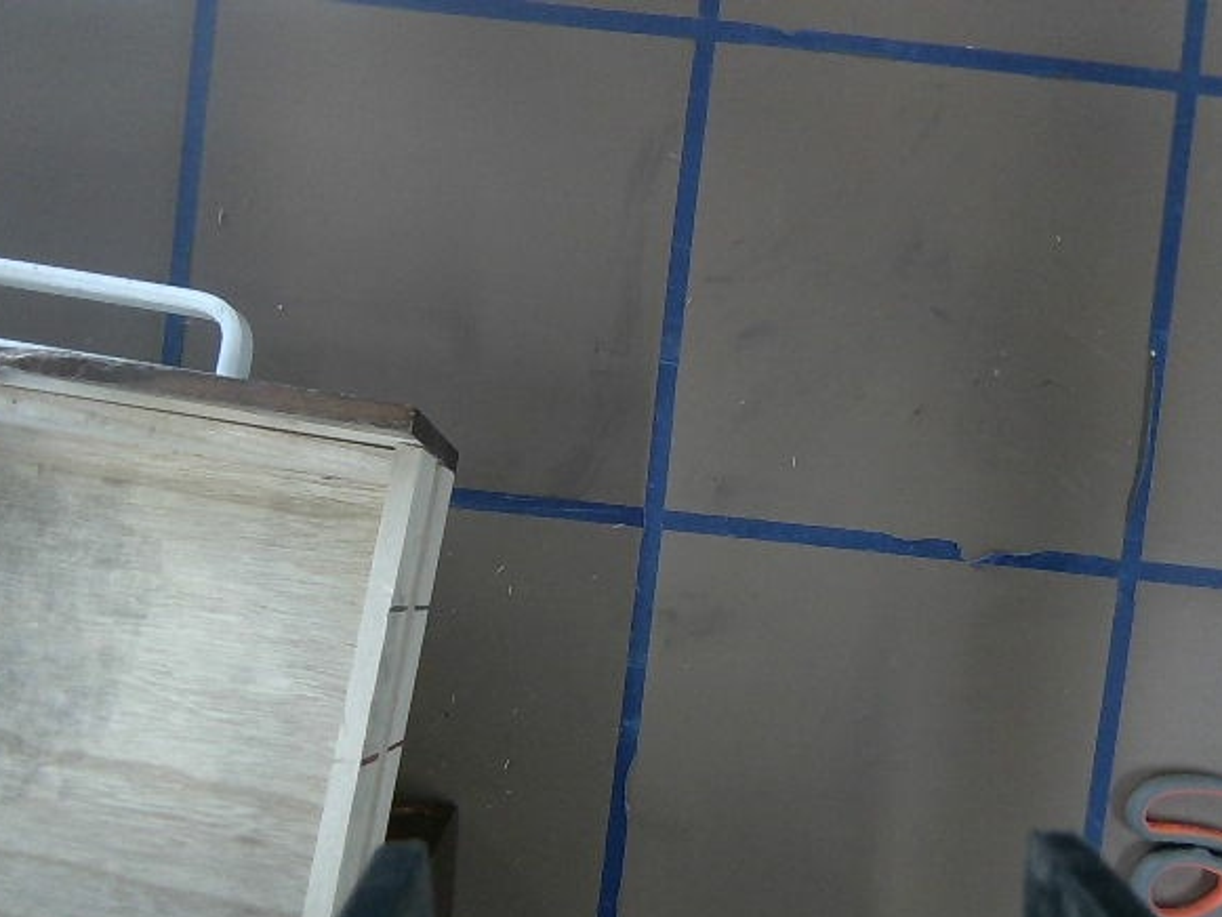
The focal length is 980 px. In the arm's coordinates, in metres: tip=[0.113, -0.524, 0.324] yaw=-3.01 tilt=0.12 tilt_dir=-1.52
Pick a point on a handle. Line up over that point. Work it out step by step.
Handle: pixel (43, 278)
Going straight down, the gripper lands at: (673, 636)
Gap right in the picture ≈ -0.234 m
Gap up in the picture ≈ 0.151 m
Picture right, in the arm's axes = (cos(yaw), sin(yaw)) = (cos(-3.01), sin(-3.01)) = (-0.991, -0.131)
Picture up, in the arm's axes = (-sin(yaw), cos(yaw)) = (0.131, -0.991)
Move = gap right · picture right + gap up · picture up = -0.234 · (-0.991, -0.131) + 0.151 · (0.131, -0.991) = (0.252, -0.119) m
Target = tip + move = (0.113, -0.524) + (0.252, -0.119) = (0.365, -0.643) m
Distance to move = √(0.252² + (-0.119)²) = 0.279 m
Lined up before the move (within 0.02 m)? 0.279 ≥ 0.02, so no
